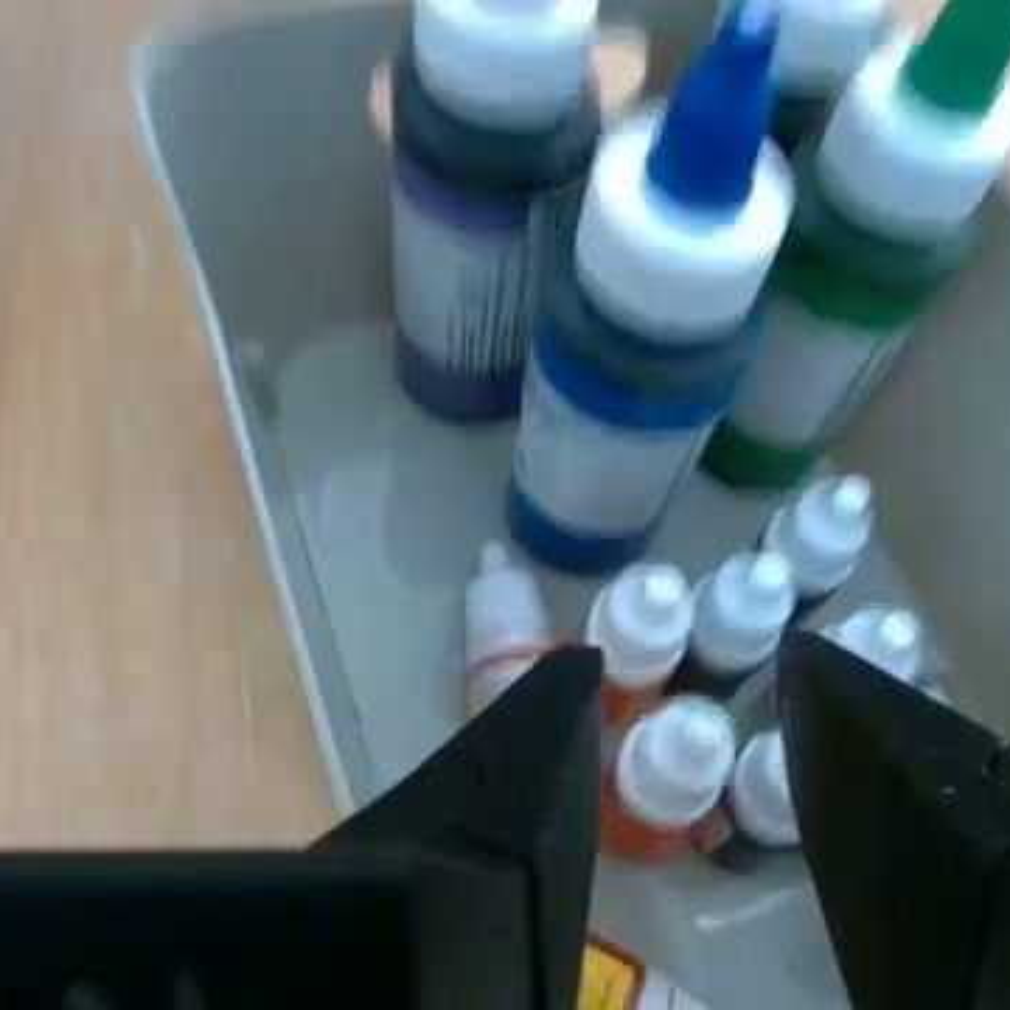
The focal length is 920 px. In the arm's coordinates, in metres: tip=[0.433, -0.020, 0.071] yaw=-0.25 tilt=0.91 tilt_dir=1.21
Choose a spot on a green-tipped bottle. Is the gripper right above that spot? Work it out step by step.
Green-tipped bottle: at (901, 166)
Spot straight below the gripper: (639, 751)
Error right in the image ≈ 0.031 m
Error up in the image ≈ 0.073 m
Image right, in the arm's axes = (cos(yaw), sin(yaw)) = (cos(-0.25), sin(-0.25)) = (0.969, -0.247)
Image up, in the arm's axes = (-sin(yaw), cos(yaw)) = (0.247, 0.969)
Move = error right * image right + error up * image up = 0.031 * (0.969, -0.247) + 0.073 * (0.247, 0.969) = (0.048, 0.063) m
Target = tip + move = (0.433, -0.020) + (0.048, 0.063) = (0.481, 0.043) m
Distance to move = sqrt(0.048^2 + 0.063^2) = 0.079 m
Lined up (within 0.02 m)? 0.079 >= 0.02, so no
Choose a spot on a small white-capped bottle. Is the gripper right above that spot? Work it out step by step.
Small white-capped bottle: at (677, 747)
Spot straight below the gripper: (639, 751)
Error right in the image ≈ 0.005 m
Error up in the image ≈ 0.000 m
Image right, in the arm's axes = (cos(yaw), sin(yaw)) = (cos(-0.25), sin(-0.25)) = (0.969, -0.247)
Image up, in the arm's axes = (-sin(yaw), cos(yaw)) = (0.247, 0.969)
Move = error right * image right + error up * image up = 0.005 * (0.969, -0.247) + 0.000 * (0.247, 0.969) = (0.005, -0.001) m
Target = tip + move = (0.433, -0.020) + (0.005, -0.001) = (0.438, -0.021) m
Distance to move = sqrt(0.005^2 + (-0.001)^2) = 0.005 m
Lined up (within 0.02 m)? 0.005 < 0.02, so yes
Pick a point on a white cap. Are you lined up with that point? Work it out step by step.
White cap: at (671, 265)
Spot straight below the gripper: (639, 751)
Error right in the image ≈ -0.004 m
Error up in the image ≈ 0.049 m
Image right, in the arm's axes = (cos(yaw), sin(yaw)) = (cos(-0.25), sin(-0.25)) = (0.969, -0.247)
Image up, in the arm's axes = (-sin(yaw), cos(yaw)) = (0.247, 0.969)
Move = error right * image right + error up * image up = -0.004 * (0.969, -0.247) + 0.049 * (0.247, 0.969) = (0.008, 0.048) m
Target = tip + move = (0.433, -0.020) + (0.008, 0.048) = (0.441, 0.028) m
Distance to move = sqrt(0.008^2 + 0.048^2) = 0.049 m
Lined up (within 0.02 m)? 0.049 >= 0.02, so no
